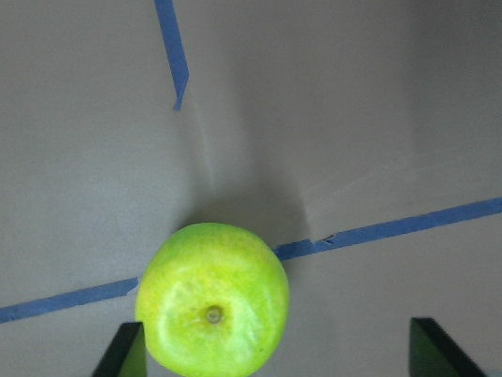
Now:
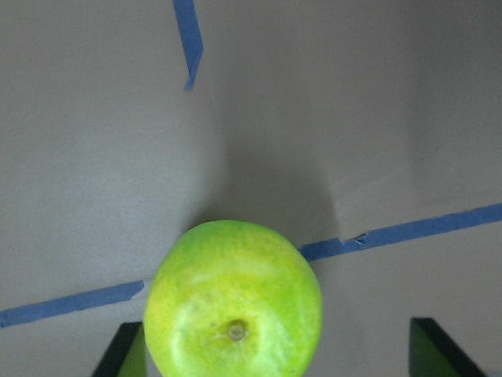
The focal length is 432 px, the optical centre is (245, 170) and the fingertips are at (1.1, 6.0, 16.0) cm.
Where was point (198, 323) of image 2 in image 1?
[181, 307]
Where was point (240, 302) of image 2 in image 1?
[216, 290]
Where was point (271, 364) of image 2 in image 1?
[243, 343]
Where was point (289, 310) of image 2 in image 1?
[257, 296]
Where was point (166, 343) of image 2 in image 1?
[154, 325]
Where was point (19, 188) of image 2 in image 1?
[29, 196]
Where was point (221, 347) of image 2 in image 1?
[200, 329]
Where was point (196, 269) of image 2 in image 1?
[179, 262]
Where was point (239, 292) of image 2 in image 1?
[215, 281]
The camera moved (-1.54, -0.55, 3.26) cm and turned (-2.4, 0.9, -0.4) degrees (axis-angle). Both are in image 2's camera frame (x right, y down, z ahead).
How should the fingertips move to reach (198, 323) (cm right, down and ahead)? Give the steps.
Match in image 1: (181, 307)
Lens distortion: small
Corrected for the turn = (181, 307) rotated by (2.4, -0.9, 0.4) degrees = (174, 287)
Shift in y = 287 - 323 = -36 px
Pixels from centre = 287 - 170 = 117 px
Depth = (focal length * move down - pixels from centre * move ahead) / shift = (432 * (-0.55) - 117 * 3.26) / (-36) = (-237.6 - 381.42) / (-36) = -619.02 / (-36) = 17.2 cm
Right of the camera = (x - centre x) * depth / focal length = (198 - 245) * 17.2 / 432 = -1.9 cm
Down from the camera = (y - centre y) * depth / focal length = (323 - 170) * 17.2 / 432 = 6.1 cm
From the fingertips = (right, down, depth) - fingertips = (-1.9, 6.1, 17.2) - (1.1, 6.0, 16.0) = (-3.0, 0.1, 1.2) cm
Between the fingers? maybe
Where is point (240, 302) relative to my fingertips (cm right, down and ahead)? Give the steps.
Match in image 1: (216, 290)
Lens distortion: small
Corrected for the turn = (216, 290) rotated by (2.4, -0.9, 0.4) degrees = (209, 271)
Shift in x = 209 - 240 = -31 px
Pixels from centre = 209 - 245 = -36 px
Depth = (focal length * move right - pixels from centre * move ahead) / shift = (432 * (-1.54) - (-36) * 3.26) / (-31) = (-665.28 - (-117.36)) / (-31) = -547.92 / (-31) = 17.7 cm
Right of the camera = (x - centre x) * depth / focal length = (240 - 245) * 17.7 / 432 = -0.2 cm
Down from the camera = (y - centre y) * depth / focal length = (302 - 170) * 17.7 / 432 = 5.4 cm
From the fingertips = (right, down, depth) - fingertips = (-0.2, 5.4, 17.7) - (1.1, 6.0, 16.0) = (-1.3, -0.6, 1.7) cm
Between the fingers? no
